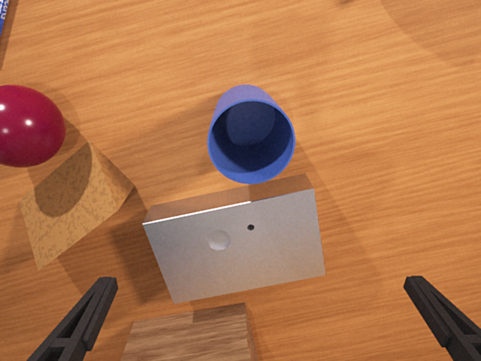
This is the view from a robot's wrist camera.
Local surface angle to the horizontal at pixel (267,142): 88 degrees
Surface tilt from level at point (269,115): 0 degrees
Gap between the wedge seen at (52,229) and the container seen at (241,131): 10 cm
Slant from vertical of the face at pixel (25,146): 54 degrees
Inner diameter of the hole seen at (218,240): 2 cm
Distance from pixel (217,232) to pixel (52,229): 15 cm
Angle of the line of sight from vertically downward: 23 degrees
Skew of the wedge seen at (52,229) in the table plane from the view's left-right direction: 37 degrees
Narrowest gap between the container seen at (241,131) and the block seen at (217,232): 4 cm
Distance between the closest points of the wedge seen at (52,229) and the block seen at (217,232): 3 cm
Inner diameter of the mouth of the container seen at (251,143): 6 cm
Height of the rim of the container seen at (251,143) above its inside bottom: 9 cm
